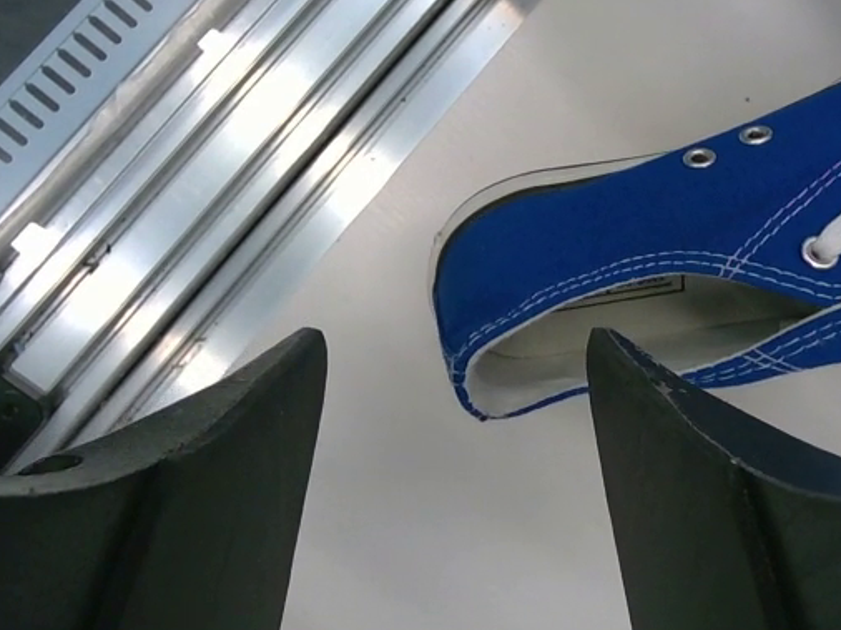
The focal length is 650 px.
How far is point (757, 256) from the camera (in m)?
0.171
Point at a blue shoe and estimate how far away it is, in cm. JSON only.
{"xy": [820, 235], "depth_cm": 17.1}
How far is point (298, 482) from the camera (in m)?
0.128
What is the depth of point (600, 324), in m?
0.207
